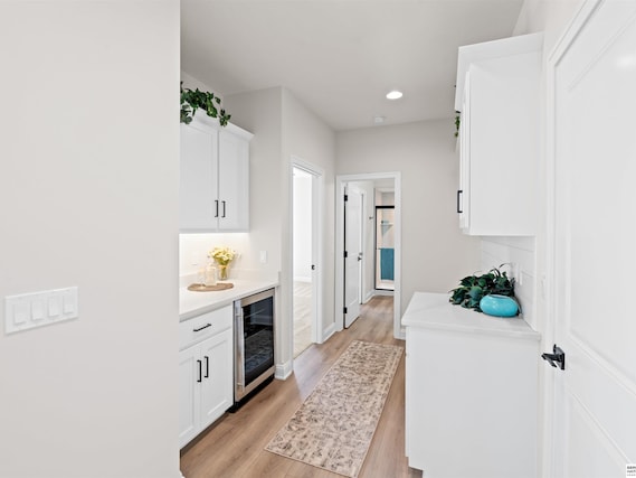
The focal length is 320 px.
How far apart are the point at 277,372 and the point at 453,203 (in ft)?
8.91

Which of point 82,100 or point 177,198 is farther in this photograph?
point 177,198

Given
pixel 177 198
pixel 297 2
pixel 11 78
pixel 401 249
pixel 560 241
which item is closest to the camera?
pixel 11 78

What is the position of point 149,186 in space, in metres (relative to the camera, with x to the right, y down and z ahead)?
(-0.75, -0.23, 1.46)

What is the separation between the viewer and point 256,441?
2.10 meters

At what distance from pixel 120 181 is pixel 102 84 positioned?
1.21 ft

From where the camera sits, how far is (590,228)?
0.99 meters

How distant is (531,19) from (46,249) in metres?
2.45

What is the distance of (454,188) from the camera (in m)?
3.84

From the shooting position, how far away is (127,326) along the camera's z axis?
1.37 meters

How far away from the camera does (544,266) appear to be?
1.41m

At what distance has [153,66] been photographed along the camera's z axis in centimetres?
146

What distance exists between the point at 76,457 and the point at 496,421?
1.81m

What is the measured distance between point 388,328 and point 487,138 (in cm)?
347

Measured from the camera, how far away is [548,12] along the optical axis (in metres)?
1.39

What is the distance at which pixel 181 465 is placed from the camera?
6.24ft

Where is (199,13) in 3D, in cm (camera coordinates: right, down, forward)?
(-73, -140, 202)

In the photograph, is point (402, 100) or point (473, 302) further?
point (402, 100)

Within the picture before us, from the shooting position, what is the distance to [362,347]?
381cm

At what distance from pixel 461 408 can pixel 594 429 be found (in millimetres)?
751

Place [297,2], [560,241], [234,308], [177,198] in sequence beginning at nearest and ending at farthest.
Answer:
1. [560,241]
2. [177,198]
3. [297,2]
4. [234,308]

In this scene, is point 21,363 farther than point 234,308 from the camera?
No

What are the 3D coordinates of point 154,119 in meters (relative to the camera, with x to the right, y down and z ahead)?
(-0.74, -0.54, 1.48)
